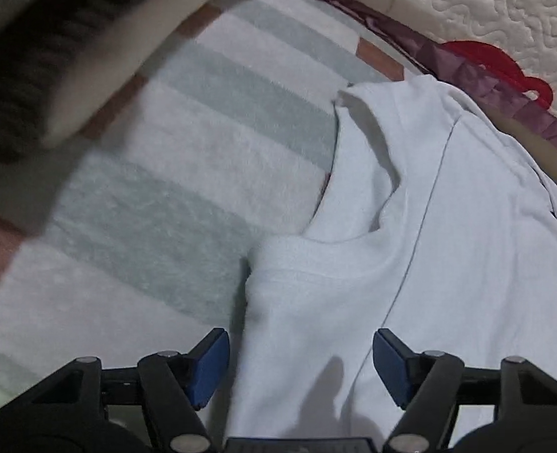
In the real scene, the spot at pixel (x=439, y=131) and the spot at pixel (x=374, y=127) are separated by 0.113 m, point to point.
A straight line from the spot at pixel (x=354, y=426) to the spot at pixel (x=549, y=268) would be 0.343 m long.
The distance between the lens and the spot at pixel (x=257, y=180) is 0.227 m.
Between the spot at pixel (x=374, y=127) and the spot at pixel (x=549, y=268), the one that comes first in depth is the spot at pixel (x=374, y=127).
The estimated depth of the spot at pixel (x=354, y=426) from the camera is 0.167 m.
